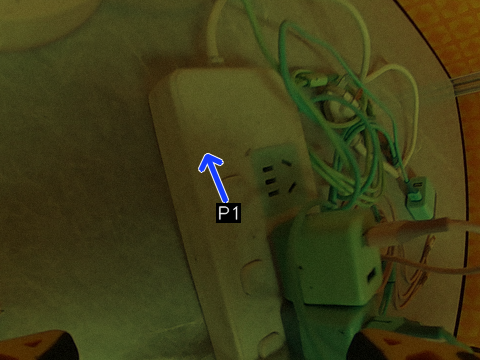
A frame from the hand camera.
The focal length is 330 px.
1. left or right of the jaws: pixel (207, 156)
right
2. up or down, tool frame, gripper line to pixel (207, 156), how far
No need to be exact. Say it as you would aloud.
up: three centimetres
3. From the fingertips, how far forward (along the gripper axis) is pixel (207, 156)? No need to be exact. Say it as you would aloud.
seven centimetres
